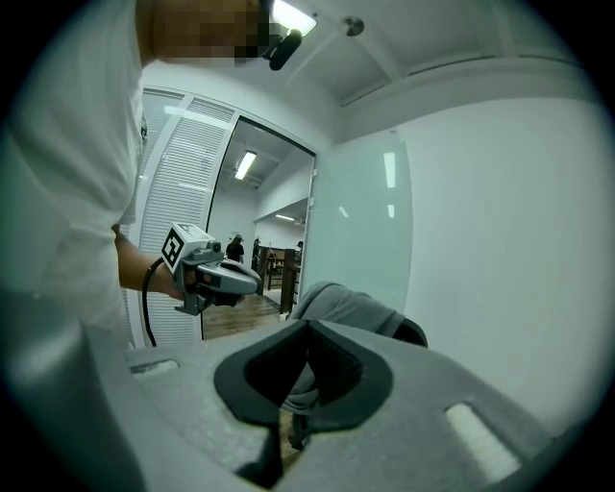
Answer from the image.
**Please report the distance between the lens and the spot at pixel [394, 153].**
1060 millimetres

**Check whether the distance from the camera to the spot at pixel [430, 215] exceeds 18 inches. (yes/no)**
yes

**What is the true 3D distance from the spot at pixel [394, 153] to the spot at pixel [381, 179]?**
287 millimetres

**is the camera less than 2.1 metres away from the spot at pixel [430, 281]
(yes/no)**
yes

